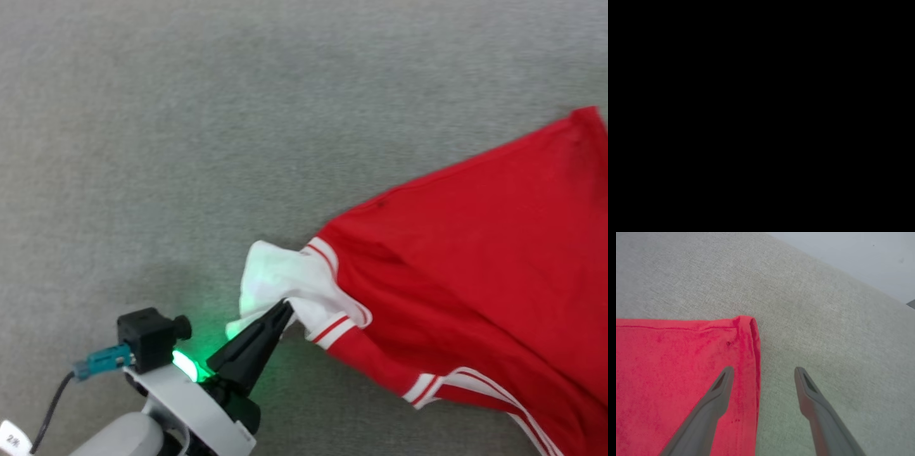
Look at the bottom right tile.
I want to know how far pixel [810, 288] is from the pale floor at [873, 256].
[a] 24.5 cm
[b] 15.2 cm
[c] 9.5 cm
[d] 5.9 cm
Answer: [a]
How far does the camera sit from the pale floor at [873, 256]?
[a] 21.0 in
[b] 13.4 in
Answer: [b]
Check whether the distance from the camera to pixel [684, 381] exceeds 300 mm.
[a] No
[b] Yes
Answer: [a]
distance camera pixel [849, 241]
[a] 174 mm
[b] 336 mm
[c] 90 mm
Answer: [b]
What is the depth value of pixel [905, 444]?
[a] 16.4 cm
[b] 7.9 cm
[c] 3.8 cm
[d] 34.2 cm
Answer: [a]
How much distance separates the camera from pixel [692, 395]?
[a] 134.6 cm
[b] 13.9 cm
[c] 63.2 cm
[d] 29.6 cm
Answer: [b]
